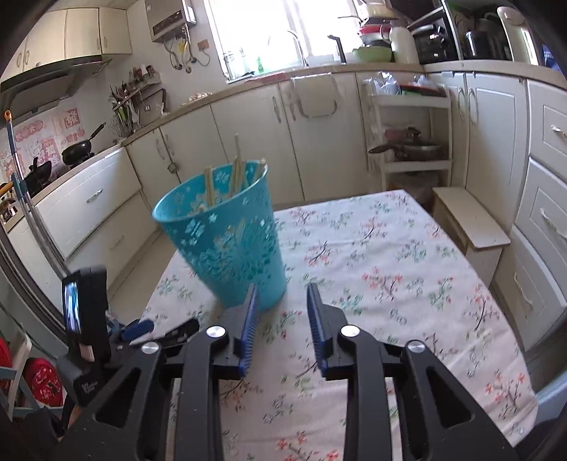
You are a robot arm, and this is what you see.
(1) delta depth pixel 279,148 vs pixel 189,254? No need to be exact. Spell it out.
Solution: Eight hundred fifty-nine millimetres
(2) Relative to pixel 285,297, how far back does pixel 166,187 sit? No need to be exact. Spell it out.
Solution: Nine hundred eighty-six millimetres
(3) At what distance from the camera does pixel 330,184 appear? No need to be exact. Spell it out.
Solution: One thousand one hundred twenty-nine millimetres
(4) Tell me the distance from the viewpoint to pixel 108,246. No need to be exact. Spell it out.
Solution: Nine hundred ninety-three millimetres
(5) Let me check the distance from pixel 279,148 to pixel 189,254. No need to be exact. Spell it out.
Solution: Nine hundred eighty-two millimetres
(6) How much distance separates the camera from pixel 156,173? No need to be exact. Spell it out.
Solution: One thousand one hundred ninety-nine millimetres
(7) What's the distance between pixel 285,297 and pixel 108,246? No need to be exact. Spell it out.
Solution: One thousand two hundred eighty-three millimetres
